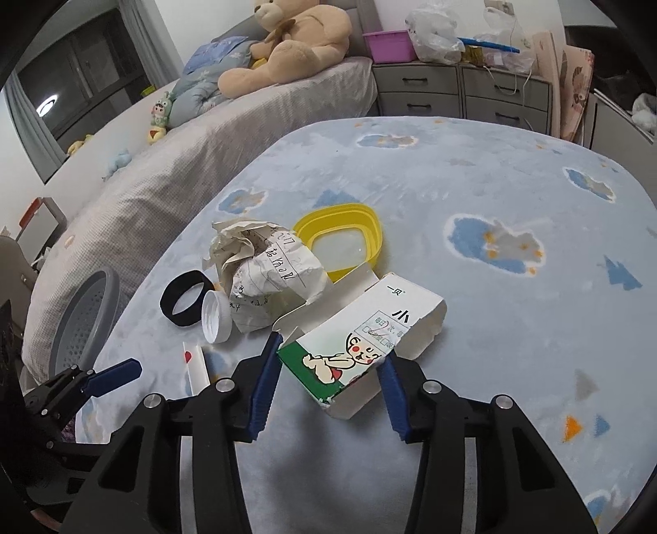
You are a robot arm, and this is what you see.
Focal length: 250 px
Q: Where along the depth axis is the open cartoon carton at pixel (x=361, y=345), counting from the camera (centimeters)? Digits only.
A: 10.5
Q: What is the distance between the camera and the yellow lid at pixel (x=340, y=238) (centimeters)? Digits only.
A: 21.2
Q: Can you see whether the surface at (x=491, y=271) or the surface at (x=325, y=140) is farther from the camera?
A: surface at (x=325, y=140)
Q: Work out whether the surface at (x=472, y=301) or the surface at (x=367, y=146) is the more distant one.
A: surface at (x=367, y=146)
